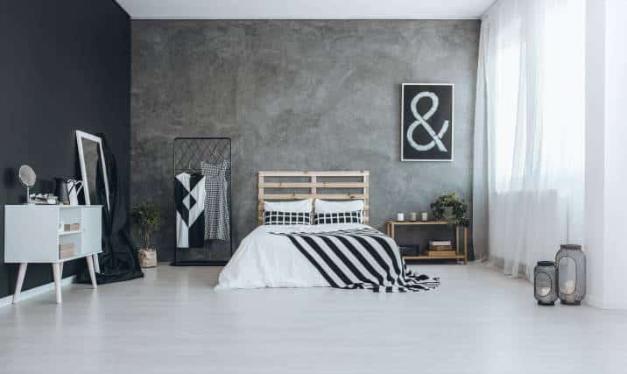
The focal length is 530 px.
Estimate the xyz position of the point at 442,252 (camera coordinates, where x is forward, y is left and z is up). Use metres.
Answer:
(7.01, -1.71, -0.87)

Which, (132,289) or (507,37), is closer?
(132,289)

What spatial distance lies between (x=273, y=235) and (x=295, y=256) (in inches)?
12.9

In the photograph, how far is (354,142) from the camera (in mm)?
7383

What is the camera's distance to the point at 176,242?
6969 millimetres

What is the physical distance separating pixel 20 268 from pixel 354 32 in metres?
5.11

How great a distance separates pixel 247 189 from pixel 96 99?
2.26m

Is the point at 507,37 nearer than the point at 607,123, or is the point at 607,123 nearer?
the point at 607,123

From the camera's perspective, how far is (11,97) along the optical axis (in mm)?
4398

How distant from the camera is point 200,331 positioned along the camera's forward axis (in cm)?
346

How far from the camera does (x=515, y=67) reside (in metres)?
6.05

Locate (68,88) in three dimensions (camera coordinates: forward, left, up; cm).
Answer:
(543, 252, 102)

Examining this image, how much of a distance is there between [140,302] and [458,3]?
5219mm

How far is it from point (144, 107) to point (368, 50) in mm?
3209

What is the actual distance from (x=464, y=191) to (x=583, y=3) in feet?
10.5

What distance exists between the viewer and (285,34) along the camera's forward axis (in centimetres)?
737

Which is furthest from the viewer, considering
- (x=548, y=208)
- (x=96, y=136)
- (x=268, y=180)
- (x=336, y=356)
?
(x=268, y=180)

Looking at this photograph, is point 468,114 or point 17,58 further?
point 468,114

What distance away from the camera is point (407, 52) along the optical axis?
738cm

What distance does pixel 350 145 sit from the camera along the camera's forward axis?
7383mm

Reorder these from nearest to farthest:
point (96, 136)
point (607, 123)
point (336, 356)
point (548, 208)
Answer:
point (336, 356) → point (607, 123) → point (548, 208) → point (96, 136)

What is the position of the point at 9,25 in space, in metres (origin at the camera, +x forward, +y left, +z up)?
(4.34, 2.50, 1.33)

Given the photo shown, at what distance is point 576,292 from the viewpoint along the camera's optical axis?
4285 millimetres
